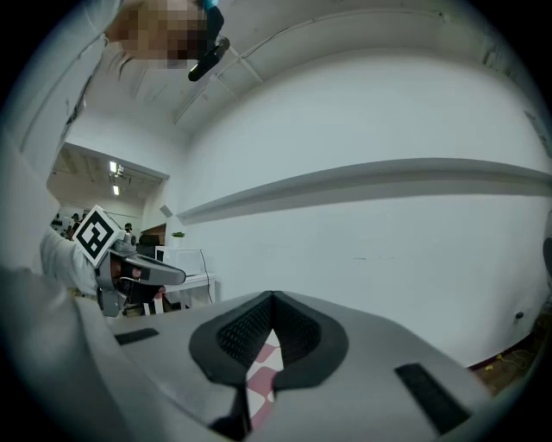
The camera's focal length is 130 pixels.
Range to the spot at pixel x=292, y=181? [cm]
~83.8 cm
I'm trying to figure out how much farther back the spot at pixel x=194, y=249 is than the spot at pixel x=278, y=154. Any idea? [cm]
~18.9 cm
What distance is the spot at pixel x=279, y=147 from the camera at? [cm]
~87.1 cm
What is the distance between the spot at pixel x=292, y=181 and the spot at pixel x=194, y=249, measured point to point? [cm]
~102.6 cm
Report the depth value at the spot at pixel x=258, y=112. [cm]
~108.4 cm
I'd like the distance from the camera to the spot at pixel x=166, y=269. [cm]
~16.0 cm
Is the spot at pixel x=247, y=194 less than 230 cm out from the lens?
yes
I'd like to know the distance between the spot at pixel x=279, y=147 and the spot at pixel x=278, y=154. [cm]
~6.3 cm
